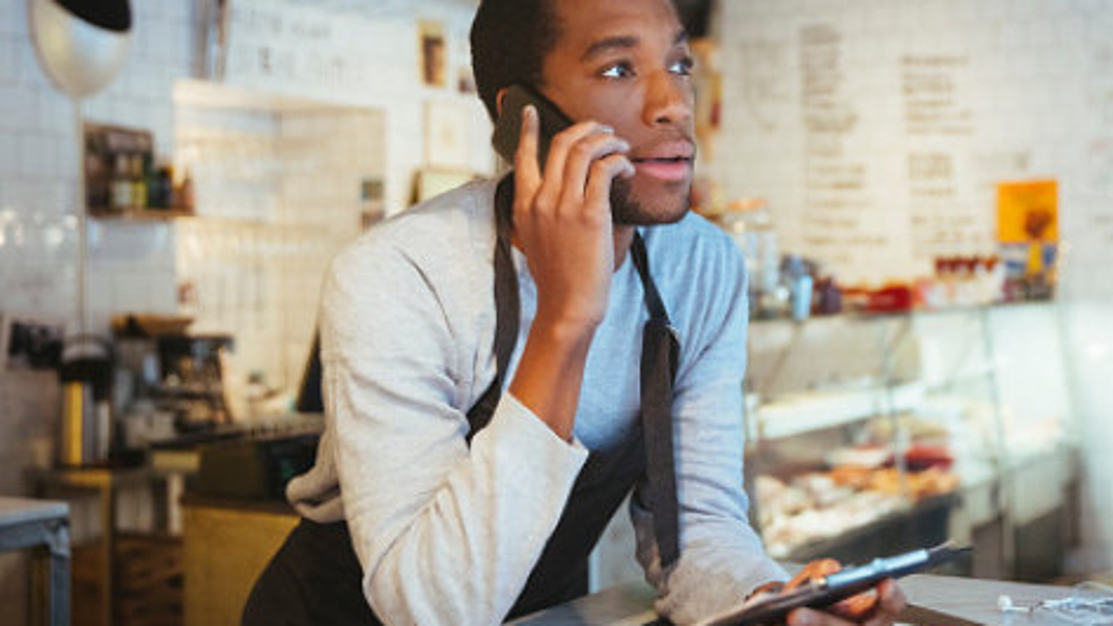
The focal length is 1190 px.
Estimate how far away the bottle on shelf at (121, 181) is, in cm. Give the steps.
Opposite edges: (120, 152), (121, 210)
Physical size ~ 22.2 cm
Apparent size = sqrt((121 - 120)**2 + (210 - 152)**2) = 58 px
Depth = focal length * physical size / apparent size = 1190 * 22.2 / 58 = 455.5 cm
